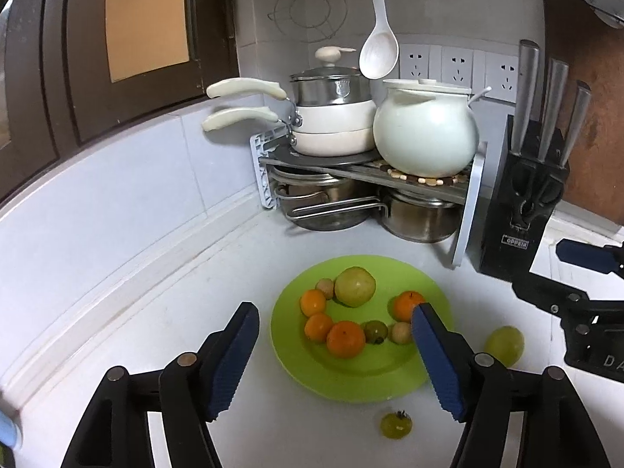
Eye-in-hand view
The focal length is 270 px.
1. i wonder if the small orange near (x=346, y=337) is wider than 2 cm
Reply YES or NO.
YES.
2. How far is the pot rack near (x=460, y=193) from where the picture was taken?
31.8 cm.
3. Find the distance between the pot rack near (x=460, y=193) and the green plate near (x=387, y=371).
23.3 cm.
